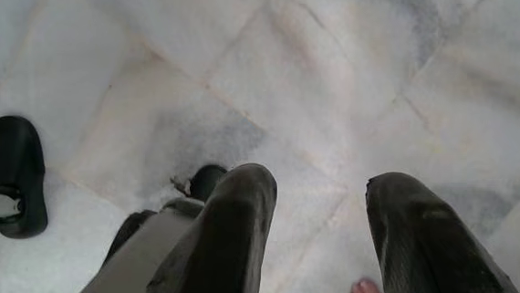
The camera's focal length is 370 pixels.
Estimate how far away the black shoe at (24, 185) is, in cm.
60.6
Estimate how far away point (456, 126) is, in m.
0.704
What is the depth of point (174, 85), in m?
0.620
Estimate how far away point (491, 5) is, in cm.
68.3
